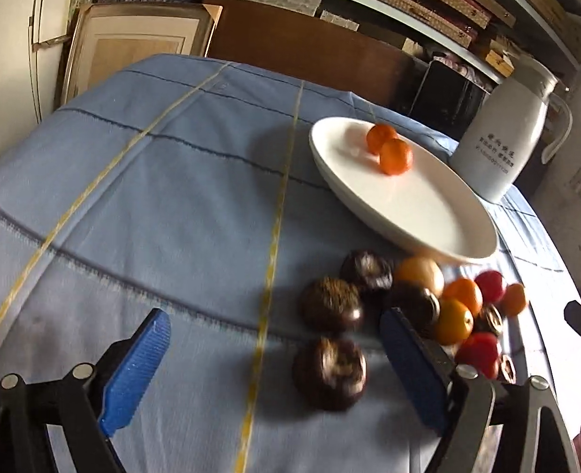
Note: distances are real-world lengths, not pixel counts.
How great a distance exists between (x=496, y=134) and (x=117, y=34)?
4.301 ft

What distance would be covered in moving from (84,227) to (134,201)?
46mm

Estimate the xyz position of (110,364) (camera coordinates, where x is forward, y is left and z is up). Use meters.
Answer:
(0.069, 0.054, -0.039)

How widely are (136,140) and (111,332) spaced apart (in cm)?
20.0

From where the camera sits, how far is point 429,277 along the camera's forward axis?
0.198 metres

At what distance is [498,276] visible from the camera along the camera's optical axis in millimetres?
230

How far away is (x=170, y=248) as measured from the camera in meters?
0.183

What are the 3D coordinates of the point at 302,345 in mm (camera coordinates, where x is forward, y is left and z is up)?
(166, -8, -66)

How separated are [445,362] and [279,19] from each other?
48.12 inches

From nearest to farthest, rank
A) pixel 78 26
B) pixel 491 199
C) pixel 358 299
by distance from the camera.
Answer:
pixel 358 299
pixel 491 199
pixel 78 26

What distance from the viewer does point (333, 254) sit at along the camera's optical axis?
0.750 ft

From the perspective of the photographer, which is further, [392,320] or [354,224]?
[354,224]

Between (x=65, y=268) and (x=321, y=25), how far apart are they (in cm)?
119.1

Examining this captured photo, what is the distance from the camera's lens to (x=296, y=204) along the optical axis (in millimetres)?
257

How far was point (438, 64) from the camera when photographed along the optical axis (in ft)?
3.050

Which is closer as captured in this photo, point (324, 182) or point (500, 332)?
point (500, 332)

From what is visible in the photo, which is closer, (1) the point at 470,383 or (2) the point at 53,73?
(1) the point at 470,383

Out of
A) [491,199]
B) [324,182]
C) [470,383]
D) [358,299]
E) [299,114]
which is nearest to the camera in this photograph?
[470,383]

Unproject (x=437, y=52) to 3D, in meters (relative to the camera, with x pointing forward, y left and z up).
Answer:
(1.013, -0.693, 0.842)

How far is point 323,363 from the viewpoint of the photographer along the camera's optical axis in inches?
5.52

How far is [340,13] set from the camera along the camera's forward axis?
3.115ft

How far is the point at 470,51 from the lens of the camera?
3.039 feet

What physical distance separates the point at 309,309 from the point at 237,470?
10.1 centimetres
